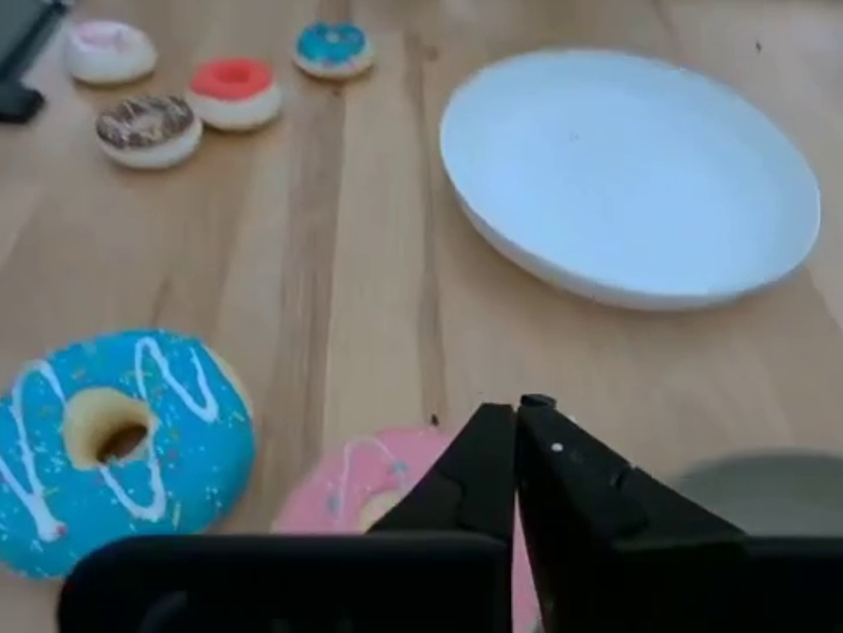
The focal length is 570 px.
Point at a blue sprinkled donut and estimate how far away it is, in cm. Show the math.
Pixel: (332, 46)
Endpoints: (295, 50), (371, 50)
Apparent span = 371 − 295 = 76 px
Real span ≈ 4.5 cm
Distance = focal length × real span ÷ apparent span = 570 × 4.5 ÷ 76 = 33.8 cm
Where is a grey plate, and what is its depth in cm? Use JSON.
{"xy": [784, 493], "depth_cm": 20.8}
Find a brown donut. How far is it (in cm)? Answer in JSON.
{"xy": [148, 120], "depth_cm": 28.3}
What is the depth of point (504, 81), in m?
0.326
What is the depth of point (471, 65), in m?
0.372
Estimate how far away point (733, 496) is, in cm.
20.5
